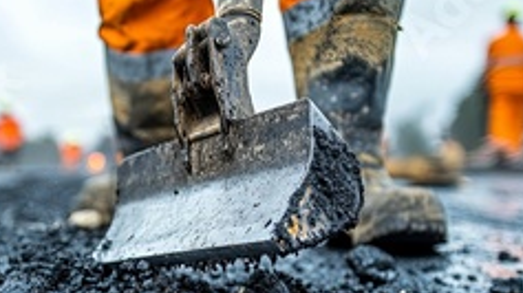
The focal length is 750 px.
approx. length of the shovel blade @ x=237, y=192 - 28 cm
